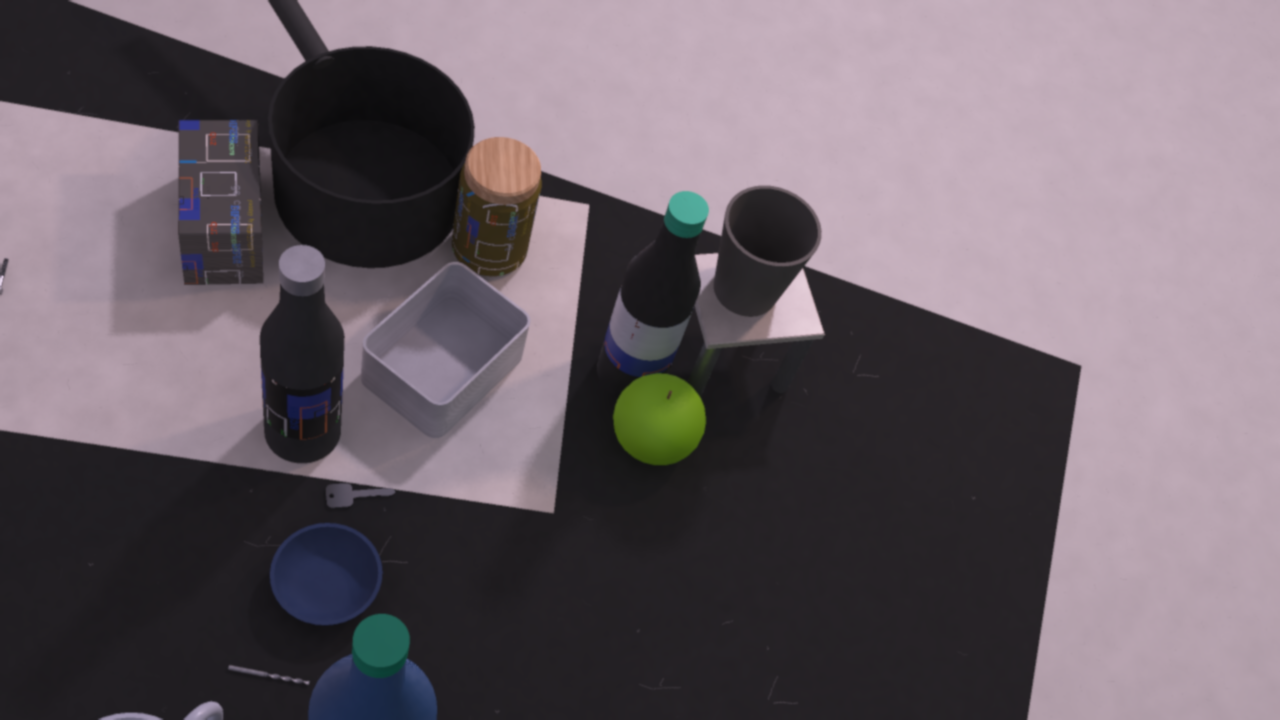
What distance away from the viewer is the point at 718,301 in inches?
47.87

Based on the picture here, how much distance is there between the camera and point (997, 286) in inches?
96.37

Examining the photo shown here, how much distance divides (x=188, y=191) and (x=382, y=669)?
1.817ft

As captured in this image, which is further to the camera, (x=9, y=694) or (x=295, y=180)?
(x=295, y=180)

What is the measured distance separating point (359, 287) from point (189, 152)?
176 millimetres

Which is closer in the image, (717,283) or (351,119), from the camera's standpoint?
(717,283)

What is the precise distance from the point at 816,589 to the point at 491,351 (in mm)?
334

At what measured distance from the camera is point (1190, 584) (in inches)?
87.20

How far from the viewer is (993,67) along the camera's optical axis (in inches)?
107.06

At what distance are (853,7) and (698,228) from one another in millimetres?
1770

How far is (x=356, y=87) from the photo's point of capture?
52.11 inches

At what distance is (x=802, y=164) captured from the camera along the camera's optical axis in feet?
8.229

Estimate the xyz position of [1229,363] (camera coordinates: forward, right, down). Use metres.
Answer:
(2.454, 0.969, 0.006)

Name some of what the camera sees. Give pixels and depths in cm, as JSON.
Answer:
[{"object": "pot", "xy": [365, 149], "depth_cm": 134.4}, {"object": "bowl", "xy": [326, 574], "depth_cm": 112.7}]

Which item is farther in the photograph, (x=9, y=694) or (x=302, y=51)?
(x=302, y=51)

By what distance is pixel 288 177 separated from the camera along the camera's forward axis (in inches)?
47.94

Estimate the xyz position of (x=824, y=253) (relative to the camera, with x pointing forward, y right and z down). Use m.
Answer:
(2.416, 0.299, -0.172)

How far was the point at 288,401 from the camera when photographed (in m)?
1.094
